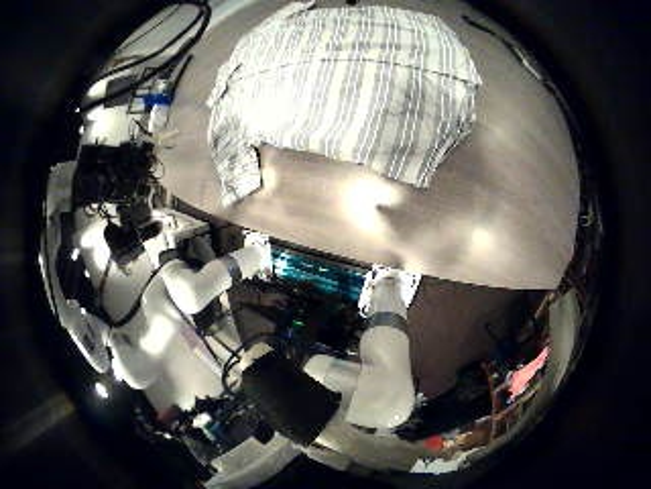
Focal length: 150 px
Seen from the camera, the point at x=391, y=282 lies at a depth of 37.0 centimetres.
Between the table at x=418, y=214 and the point at x=298, y=184, the one closer to the camera is the table at x=418, y=214.
The point at x=279, y=210 is at a depth of 35.2 centimetres.
From where the picture was taken, the point at x=424, y=225 is about 24.0 centimetres away.
From the viewpoint of this photo, the point at x=253, y=147 is 31.8 centimetres away.
